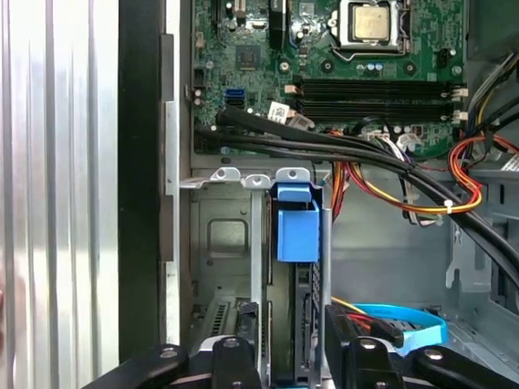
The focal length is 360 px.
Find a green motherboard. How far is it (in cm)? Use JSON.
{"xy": [253, 50], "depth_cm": 32.1}
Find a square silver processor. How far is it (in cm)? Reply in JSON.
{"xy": [374, 21], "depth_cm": 31.9}
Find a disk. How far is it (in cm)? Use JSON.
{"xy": [297, 234], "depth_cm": 18.4}
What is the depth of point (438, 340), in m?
0.166
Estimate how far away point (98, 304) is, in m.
0.340
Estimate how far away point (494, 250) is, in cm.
23.6
